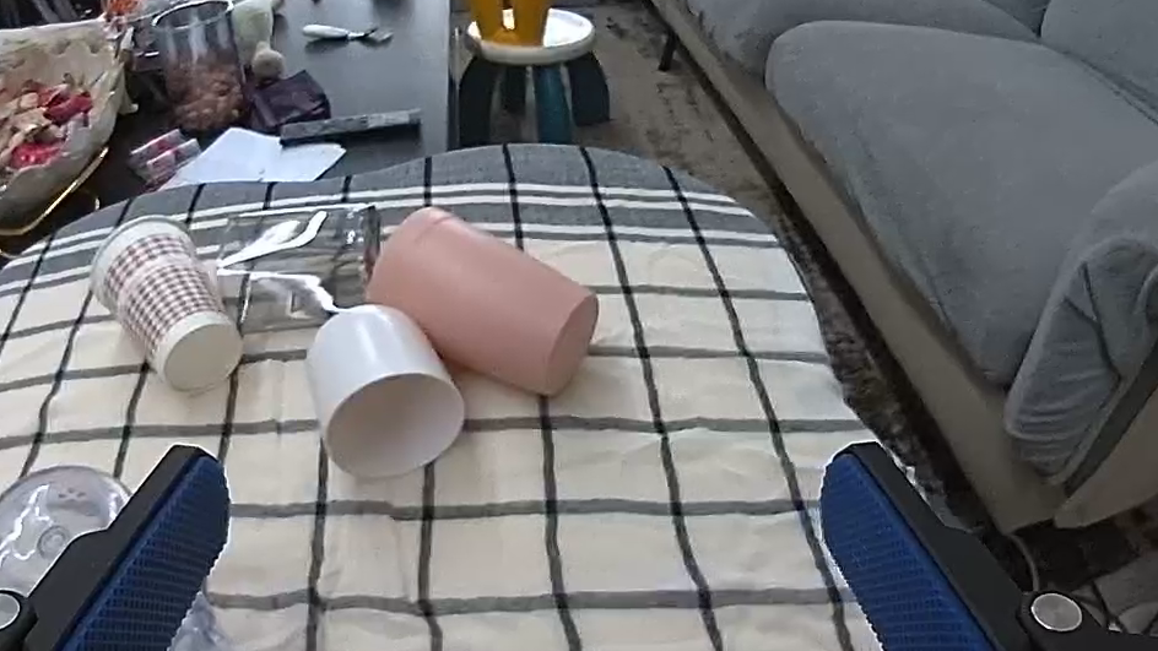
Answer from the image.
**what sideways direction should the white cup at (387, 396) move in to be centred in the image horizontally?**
right

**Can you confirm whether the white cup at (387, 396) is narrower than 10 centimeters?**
yes

